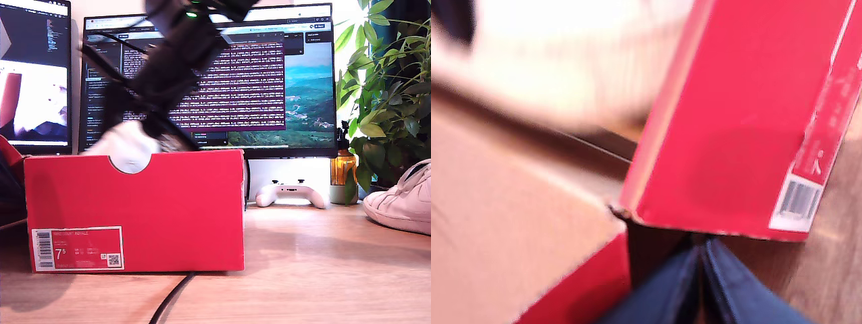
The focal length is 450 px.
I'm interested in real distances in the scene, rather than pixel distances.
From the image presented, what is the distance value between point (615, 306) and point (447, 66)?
0.291 feet

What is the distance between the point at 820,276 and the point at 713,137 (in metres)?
0.104

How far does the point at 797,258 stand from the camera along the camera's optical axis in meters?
0.185

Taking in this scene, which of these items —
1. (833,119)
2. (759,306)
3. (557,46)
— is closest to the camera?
(759,306)

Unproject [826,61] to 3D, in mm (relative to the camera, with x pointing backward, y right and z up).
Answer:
(-139, 57, 32)

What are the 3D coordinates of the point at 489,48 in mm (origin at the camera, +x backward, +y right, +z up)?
(-123, -41, 30)

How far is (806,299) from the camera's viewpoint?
0.180 m

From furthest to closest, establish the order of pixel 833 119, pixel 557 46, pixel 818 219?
pixel 818 219 → pixel 833 119 → pixel 557 46

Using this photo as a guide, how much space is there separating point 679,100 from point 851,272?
121 mm

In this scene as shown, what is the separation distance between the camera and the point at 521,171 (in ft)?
0.421

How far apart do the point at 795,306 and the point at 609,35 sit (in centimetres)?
13.5

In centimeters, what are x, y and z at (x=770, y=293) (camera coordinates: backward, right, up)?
(-9.2, 2.5, -2.7)

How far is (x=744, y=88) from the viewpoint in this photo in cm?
10.9

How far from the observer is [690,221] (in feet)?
0.356

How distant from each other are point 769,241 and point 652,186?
116 mm

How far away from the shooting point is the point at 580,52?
4.46 inches

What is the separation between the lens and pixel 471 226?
170 mm

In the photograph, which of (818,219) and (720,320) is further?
(818,219)

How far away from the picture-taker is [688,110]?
0.096m

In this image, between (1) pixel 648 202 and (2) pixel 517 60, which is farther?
(2) pixel 517 60

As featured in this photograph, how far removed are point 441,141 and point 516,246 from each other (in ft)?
0.167

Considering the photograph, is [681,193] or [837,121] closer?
[681,193]

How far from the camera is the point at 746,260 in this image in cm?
19.9
